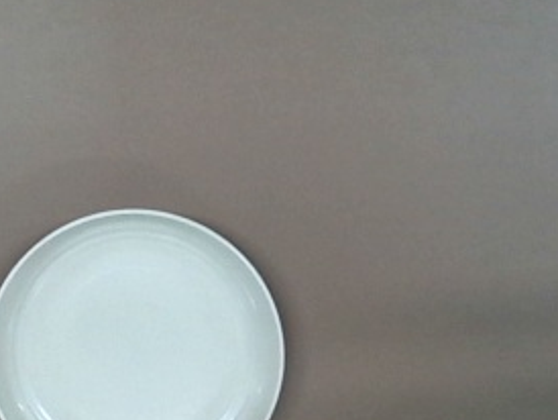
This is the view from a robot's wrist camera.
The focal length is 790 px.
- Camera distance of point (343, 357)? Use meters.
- I'd say 0.548 m.
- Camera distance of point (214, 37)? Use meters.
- I'd say 0.522 m.
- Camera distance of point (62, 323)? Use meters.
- I'd say 0.519 m.
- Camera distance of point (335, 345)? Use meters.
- I'd say 0.547 m.
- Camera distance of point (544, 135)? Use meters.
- I'd say 0.551 m.
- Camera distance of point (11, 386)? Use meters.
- I'd say 0.509 m.
